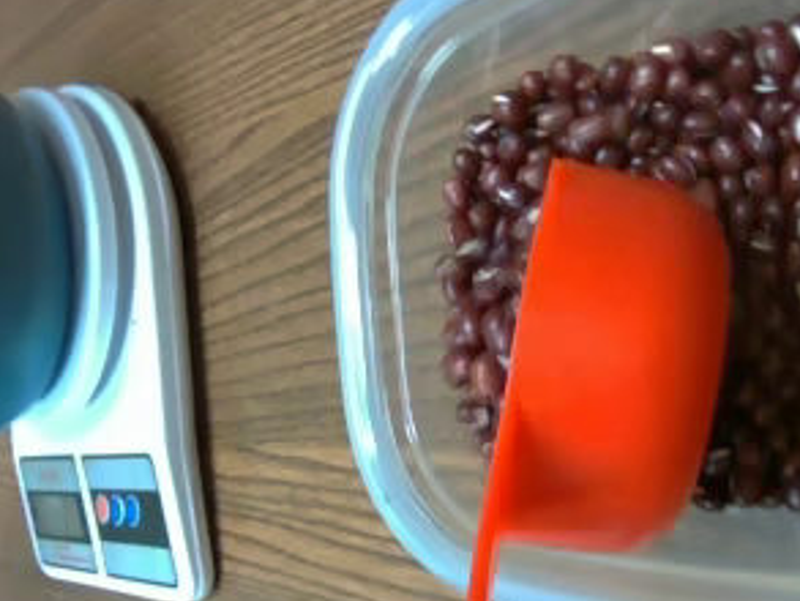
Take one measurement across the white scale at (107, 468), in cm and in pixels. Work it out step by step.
Real size ~ 21.3 cm
Edge pixels: (71, 85), (121, 591)
Size in the image = sqrt((121 - 71)**2 + (591 - 85)**2) = 508 px
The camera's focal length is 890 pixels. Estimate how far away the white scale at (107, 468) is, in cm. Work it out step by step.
Distance from the camera = focal length * real size / size in the image = 890 * 21.3 / 508 = 37.3 cm
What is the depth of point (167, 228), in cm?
34.7
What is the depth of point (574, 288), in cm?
12.9
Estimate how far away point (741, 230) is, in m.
0.166
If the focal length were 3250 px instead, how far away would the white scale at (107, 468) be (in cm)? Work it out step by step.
Distance from the camera = focal length * real size / size in the image = 3250 * 21.3 / 508 = 136.3 cm
